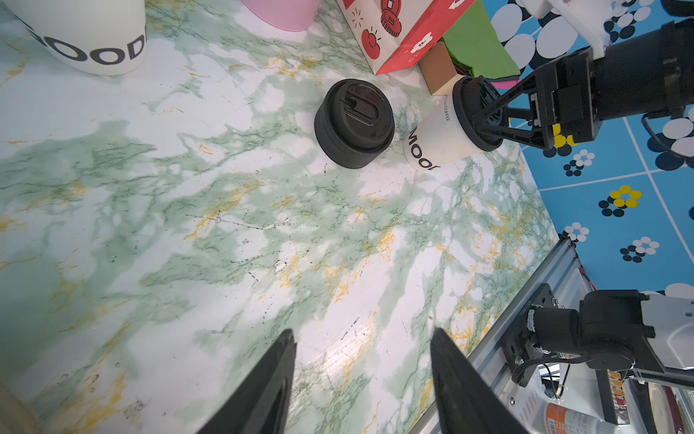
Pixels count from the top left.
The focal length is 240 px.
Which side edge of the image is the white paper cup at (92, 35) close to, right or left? Left.
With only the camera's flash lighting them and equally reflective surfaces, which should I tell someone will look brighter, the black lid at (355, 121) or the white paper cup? The white paper cup.
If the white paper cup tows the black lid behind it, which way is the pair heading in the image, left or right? Left.
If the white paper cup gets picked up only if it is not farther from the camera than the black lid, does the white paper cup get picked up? Yes.
